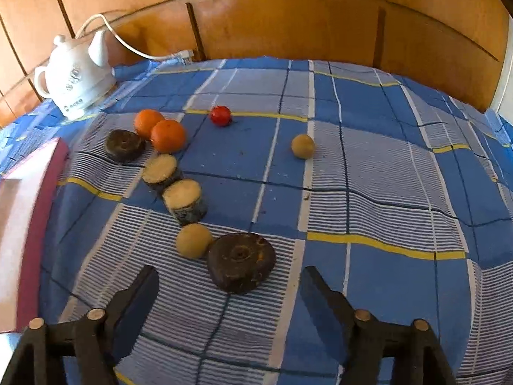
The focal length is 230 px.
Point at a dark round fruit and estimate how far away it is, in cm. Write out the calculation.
Pixel: (240, 262)
Opposite edges: (210, 275), (272, 246)
Apparent size = √((272 - 210)² + (275 - 246)²) = 68 px
Physical size ≈ 4.5 cm
Depth = focal length · physical size / apparent size = 230 · 4.5 / 68 = 15.2 cm
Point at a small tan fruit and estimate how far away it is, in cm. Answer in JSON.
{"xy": [194, 239], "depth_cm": 15.7}
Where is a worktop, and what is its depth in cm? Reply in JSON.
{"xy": [362, 177], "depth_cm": 19.0}
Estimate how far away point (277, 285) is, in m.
0.15
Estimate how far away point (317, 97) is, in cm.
27.4
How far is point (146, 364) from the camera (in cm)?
11.7
